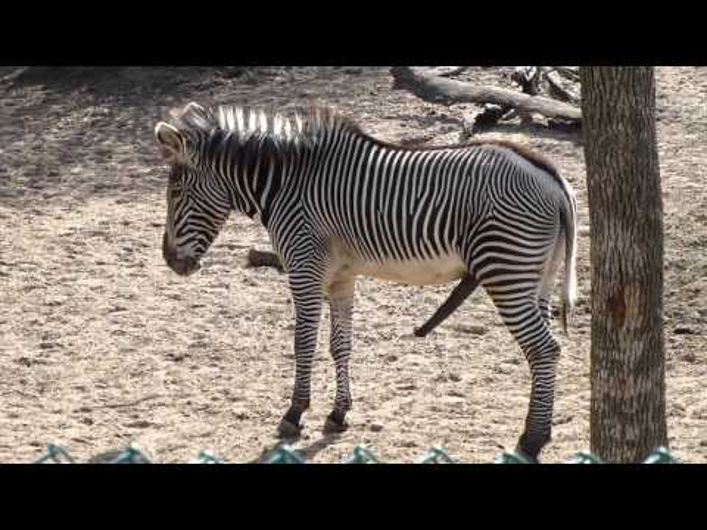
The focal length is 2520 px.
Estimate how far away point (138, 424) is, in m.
14.992
